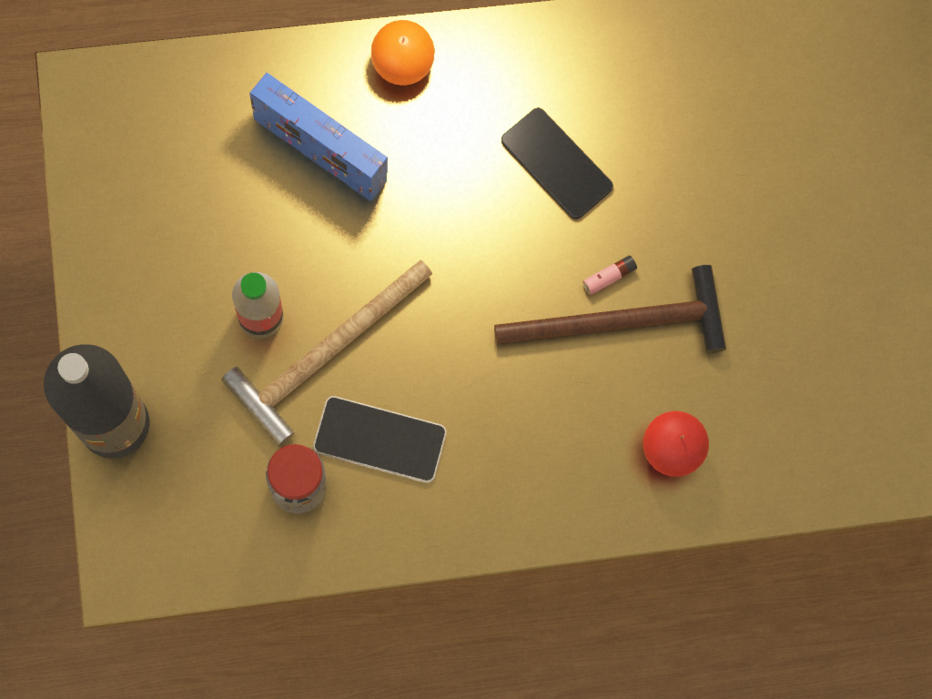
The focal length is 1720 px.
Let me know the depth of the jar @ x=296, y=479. 2.01 meters
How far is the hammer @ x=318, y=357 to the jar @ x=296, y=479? 0.19 meters
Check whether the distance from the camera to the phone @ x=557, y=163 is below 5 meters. Yes
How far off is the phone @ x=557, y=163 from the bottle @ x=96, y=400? 0.70 meters
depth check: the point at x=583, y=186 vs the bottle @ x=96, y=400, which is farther The point at x=583, y=186
